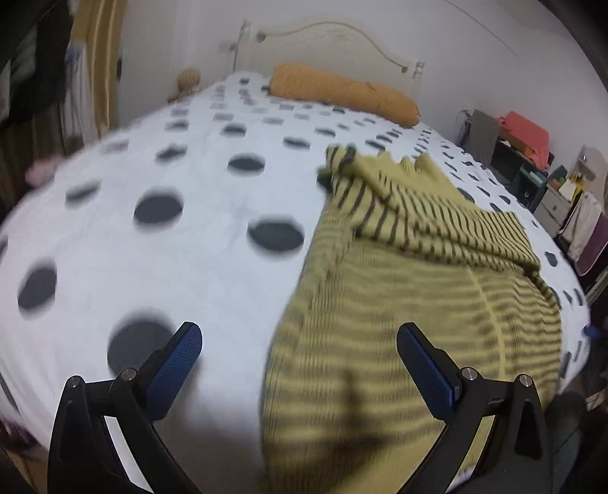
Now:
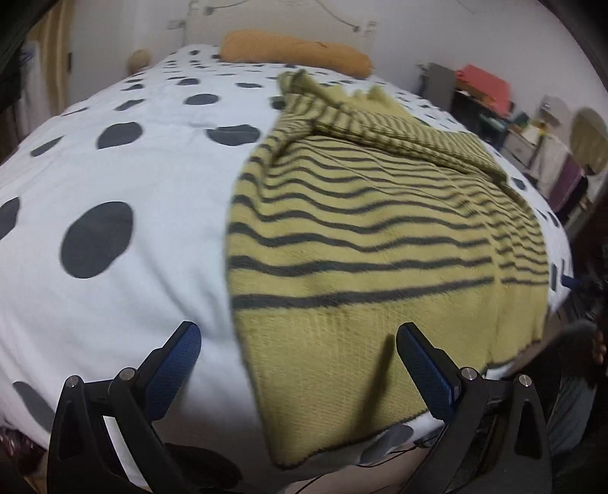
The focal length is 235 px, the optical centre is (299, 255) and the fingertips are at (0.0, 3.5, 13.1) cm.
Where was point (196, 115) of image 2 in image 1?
[239, 192]
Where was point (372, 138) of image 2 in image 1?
[415, 248]
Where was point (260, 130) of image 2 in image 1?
[304, 230]
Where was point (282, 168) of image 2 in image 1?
[321, 303]
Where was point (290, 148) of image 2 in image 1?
[331, 271]
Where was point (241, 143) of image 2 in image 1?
[283, 250]
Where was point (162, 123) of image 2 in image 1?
[203, 200]
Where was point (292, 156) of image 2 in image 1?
[332, 283]
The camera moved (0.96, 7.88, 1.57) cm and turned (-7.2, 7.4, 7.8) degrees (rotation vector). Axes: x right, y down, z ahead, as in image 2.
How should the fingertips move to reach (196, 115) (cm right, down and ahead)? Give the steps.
In image 1: (239, 192)
Lens distortion: too large to triangulate
Depth ≈ 22.6 cm
Right of the camera ≈ -12.5 cm
Down from the camera ≈ -16.9 cm
From the fingertips = (right, down, depth) - fingertips = (-12.5, -16.9, 22.6) - (0.0, 3.5, 13.1) = (-12.5, -20.4, 9.5) cm
Between the fingers? no
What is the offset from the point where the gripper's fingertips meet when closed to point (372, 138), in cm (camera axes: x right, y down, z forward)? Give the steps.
In image 1: (415, 248)
Lens distortion: too large to triangulate
Depth ≈ 24.1 cm
Right of the camera ≈ 8.5 cm
Down from the camera ≈ -13.7 cm
From the fingertips = (right, down, depth) - fingertips = (8.5, -13.7, 24.1) - (0.0, 3.5, 13.1) = (8.5, -17.2, 11.0) cm
Between the fingers? no
